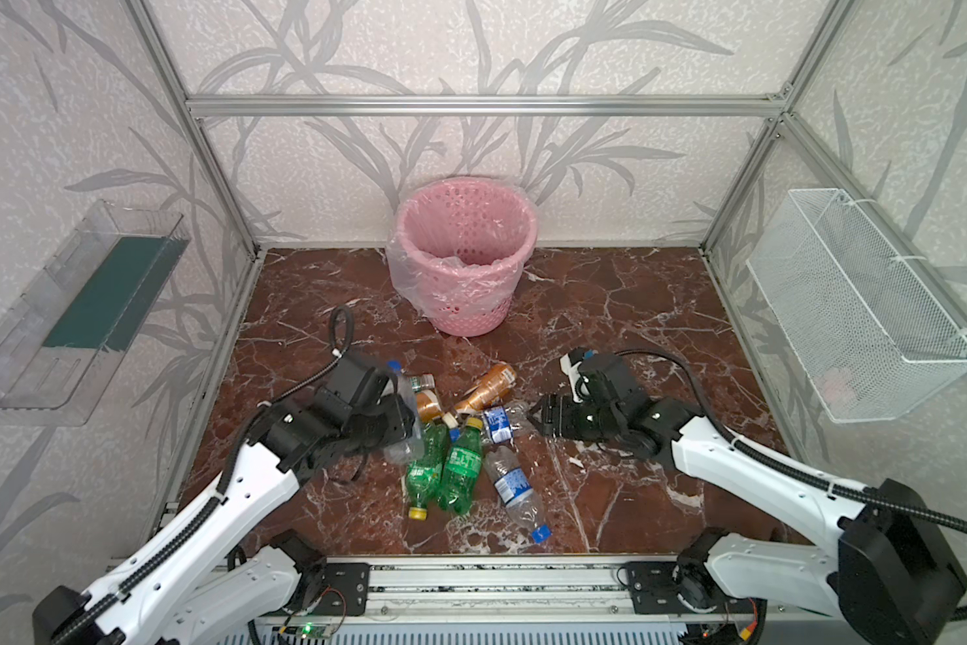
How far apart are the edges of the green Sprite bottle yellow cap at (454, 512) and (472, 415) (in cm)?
16.6
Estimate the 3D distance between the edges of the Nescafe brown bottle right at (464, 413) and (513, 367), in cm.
12.6
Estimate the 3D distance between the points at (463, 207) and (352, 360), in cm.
56.7
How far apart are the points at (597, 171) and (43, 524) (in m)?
1.174
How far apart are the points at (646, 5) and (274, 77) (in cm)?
70.9
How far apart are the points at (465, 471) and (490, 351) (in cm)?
28.6
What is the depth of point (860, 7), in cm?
81.7
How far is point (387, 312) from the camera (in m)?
1.107
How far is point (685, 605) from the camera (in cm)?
73.3
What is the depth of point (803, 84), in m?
0.926
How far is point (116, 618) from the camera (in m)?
0.388
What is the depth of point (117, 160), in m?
0.805
